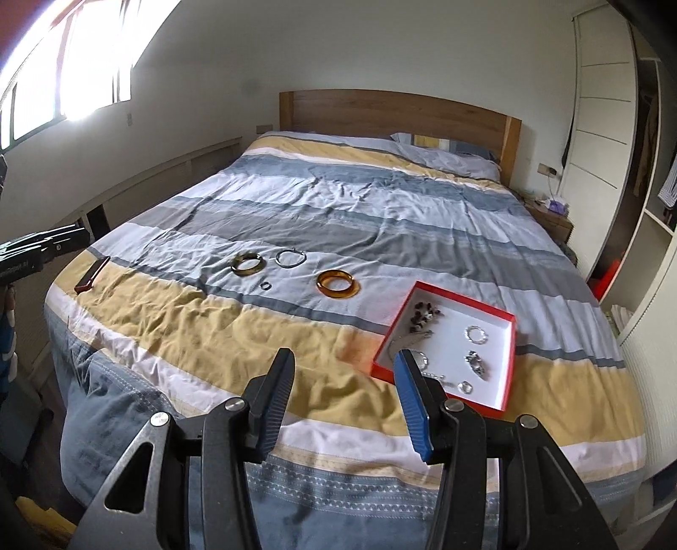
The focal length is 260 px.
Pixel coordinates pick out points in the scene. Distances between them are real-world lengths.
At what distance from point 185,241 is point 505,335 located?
79.7 cm

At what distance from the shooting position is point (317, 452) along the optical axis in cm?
26.2

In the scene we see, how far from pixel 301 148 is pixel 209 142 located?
88.4 centimetres

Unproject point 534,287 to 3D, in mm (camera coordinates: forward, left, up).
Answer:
(517, -466, 1)

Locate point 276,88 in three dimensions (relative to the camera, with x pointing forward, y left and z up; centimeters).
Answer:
(162.1, 55.0, 163.1)

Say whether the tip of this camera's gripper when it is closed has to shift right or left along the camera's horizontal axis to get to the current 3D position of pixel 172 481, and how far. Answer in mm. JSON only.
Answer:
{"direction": "left", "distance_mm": 49}

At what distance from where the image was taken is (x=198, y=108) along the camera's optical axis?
1.38 meters

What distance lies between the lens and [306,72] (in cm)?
150.1

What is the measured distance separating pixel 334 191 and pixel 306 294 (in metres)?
0.61

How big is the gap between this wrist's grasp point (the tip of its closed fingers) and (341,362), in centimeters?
24.9

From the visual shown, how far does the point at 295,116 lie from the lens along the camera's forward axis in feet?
5.66

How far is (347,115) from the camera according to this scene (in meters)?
1.63

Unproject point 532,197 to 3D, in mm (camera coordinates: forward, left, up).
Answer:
(1571, -1483, 717)

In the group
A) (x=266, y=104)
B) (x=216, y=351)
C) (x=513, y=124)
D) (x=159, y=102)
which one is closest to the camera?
(x=216, y=351)

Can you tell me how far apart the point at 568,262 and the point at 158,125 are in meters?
2.24

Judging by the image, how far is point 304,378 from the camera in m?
0.34

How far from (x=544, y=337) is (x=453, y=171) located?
1.31 meters

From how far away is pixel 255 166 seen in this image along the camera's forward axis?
1275mm

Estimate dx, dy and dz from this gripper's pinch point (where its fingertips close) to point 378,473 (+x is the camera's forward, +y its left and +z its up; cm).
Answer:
(10.7, -3.6, -17.0)

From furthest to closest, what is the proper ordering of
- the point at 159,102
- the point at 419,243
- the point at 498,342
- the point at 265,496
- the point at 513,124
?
1. the point at 513,124
2. the point at 159,102
3. the point at 419,243
4. the point at 498,342
5. the point at 265,496

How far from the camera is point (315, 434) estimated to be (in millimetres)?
285

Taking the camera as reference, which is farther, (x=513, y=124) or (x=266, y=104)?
(x=266, y=104)

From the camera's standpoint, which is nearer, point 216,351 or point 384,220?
point 216,351

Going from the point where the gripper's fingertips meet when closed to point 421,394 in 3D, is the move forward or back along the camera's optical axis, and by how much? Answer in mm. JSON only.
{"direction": "back", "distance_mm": 44}

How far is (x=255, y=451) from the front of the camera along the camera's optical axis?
6.3 centimetres

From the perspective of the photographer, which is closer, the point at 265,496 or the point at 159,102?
the point at 265,496

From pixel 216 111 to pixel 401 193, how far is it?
175.7 centimetres
